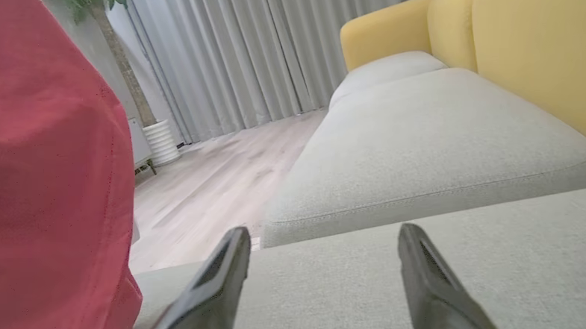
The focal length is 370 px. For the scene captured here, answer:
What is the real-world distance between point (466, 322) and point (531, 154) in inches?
21.55

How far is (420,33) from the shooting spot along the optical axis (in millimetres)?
2495

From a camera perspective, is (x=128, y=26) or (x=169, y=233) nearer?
(x=169, y=233)

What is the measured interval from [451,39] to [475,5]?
36.0 centimetres

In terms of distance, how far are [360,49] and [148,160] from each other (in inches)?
75.68

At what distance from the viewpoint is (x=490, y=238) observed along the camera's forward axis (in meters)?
0.316

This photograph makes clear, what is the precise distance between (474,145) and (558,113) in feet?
0.854

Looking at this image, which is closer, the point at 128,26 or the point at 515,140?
the point at 515,140

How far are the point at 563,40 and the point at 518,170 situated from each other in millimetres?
320

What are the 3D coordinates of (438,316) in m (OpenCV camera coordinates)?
(0.032, 0.033, 0.075)

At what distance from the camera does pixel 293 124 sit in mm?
3305

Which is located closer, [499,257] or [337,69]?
[499,257]

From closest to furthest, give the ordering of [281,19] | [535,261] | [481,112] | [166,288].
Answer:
[535,261]
[166,288]
[481,112]
[281,19]

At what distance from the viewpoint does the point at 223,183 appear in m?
2.207

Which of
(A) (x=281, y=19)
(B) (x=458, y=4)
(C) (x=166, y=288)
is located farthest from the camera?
(A) (x=281, y=19)

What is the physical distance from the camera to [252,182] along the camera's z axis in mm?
2044

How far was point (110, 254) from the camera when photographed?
0.881ft

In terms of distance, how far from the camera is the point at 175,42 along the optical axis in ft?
12.546

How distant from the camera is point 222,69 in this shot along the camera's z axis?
12.466ft

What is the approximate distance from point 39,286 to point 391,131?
2.101 ft

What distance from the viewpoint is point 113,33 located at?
321.1cm

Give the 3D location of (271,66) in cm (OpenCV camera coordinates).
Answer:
(-19.9, -93.3, 368.4)

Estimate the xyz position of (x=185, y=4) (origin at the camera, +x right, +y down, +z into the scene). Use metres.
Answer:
(-0.994, -1.486, 3.692)
